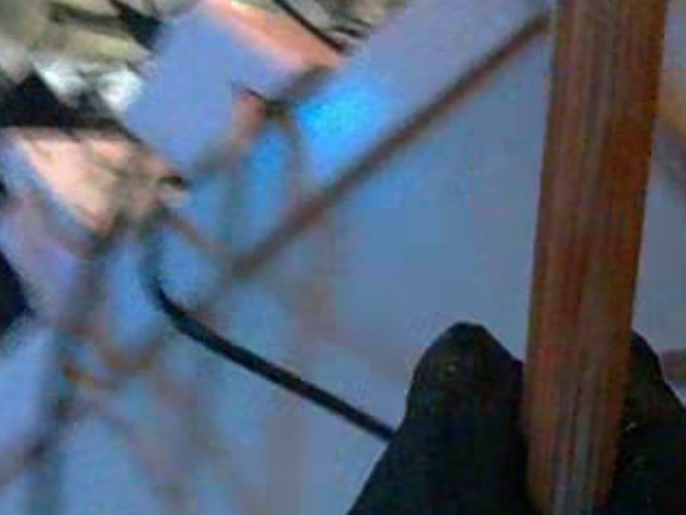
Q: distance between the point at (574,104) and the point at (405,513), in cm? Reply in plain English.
Roughly 4 centimeters in a straight line.
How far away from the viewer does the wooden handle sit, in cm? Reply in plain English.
It's 7 centimeters away.
